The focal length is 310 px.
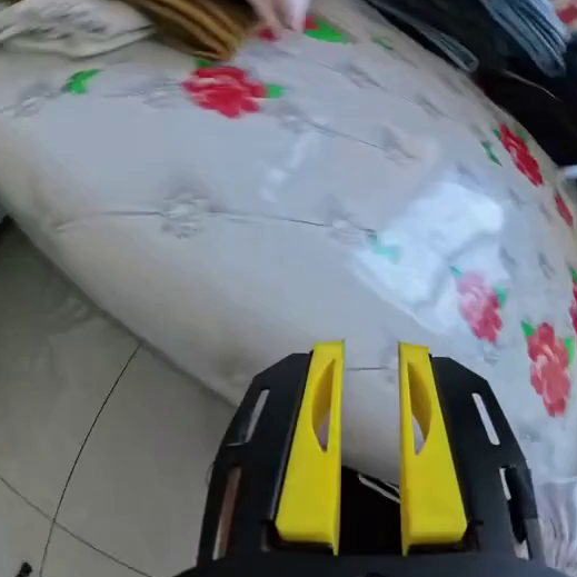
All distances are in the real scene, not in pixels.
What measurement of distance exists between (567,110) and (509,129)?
0.178m

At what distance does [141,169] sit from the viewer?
211mm

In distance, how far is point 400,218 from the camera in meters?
0.280

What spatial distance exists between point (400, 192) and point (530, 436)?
11.95 inches

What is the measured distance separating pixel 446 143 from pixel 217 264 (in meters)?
0.342

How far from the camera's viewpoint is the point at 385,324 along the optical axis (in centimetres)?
23.2

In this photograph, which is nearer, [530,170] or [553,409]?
[553,409]

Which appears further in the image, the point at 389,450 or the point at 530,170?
the point at 530,170

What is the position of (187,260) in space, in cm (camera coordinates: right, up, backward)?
(-6.6, 1.9, -20.3)

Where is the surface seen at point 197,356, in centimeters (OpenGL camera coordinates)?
(-6.5, -4.4, -21.5)

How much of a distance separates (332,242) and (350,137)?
0.425 ft

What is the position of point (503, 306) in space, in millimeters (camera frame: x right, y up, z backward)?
(241, -13, -297)

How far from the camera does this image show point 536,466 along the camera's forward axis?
0.779 ft

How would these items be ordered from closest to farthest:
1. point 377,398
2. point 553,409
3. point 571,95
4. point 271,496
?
point 271,496
point 377,398
point 553,409
point 571,95

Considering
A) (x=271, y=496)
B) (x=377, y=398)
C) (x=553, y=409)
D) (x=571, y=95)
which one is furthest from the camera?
(x=571, y=95)

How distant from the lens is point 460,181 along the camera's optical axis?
0.345 meters

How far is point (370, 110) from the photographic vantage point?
32.4cm

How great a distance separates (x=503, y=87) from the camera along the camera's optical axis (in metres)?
0.494

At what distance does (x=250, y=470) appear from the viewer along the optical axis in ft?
0.233

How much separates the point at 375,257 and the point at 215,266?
0.127 meters

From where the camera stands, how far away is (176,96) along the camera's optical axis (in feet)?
0.788

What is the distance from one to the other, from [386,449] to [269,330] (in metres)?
0.130

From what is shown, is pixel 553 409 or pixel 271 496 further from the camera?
pixel 553 409
